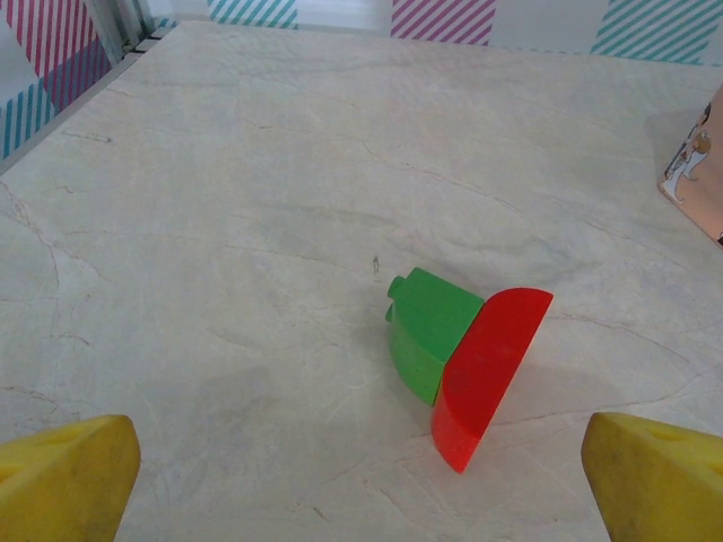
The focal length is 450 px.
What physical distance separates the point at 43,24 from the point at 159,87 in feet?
0.44

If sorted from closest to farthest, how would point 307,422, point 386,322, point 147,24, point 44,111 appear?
point 307,422
point 386,322
point 44,111
point 147,24

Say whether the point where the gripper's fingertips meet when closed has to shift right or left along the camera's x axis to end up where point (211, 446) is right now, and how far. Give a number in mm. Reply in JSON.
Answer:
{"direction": "left", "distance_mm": 51}

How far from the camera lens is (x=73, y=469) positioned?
7.4 cm

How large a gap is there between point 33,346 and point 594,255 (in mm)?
255

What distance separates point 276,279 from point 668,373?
0.17 metres

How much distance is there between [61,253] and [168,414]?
11.1cm

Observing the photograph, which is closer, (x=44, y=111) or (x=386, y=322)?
(x=386, y=322)

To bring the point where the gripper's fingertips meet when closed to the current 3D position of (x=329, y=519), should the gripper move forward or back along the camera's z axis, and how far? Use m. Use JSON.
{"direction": "forward", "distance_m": 0.047}

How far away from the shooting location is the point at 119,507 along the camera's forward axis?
3.46 inches

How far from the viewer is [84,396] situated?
0.17m

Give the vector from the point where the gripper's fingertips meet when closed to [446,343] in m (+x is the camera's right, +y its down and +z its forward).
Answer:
(0.029, -0.012, 0.053)

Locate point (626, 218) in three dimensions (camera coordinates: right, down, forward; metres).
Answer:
(0.144, -0.029, 0.234)

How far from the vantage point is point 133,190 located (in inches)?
9.72

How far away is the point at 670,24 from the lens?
0.35m

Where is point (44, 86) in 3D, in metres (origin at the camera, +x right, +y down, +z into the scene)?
(-0.260, -0.156, 0.367)

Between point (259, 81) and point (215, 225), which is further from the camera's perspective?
point (259, 81)

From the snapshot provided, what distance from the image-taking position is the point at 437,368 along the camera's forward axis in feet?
0.47

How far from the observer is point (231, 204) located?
0.24m

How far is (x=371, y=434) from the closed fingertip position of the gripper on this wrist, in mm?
69

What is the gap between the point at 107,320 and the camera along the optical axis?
0.621ft

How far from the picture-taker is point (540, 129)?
29.0 centimetres

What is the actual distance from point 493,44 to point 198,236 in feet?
1.05

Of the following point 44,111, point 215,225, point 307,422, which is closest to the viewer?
point 307,422

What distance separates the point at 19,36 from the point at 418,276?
38.3 cm

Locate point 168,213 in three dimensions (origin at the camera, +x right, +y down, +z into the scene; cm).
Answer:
(-9.9, -3.1, 23.4)

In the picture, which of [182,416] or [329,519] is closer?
[329,519]
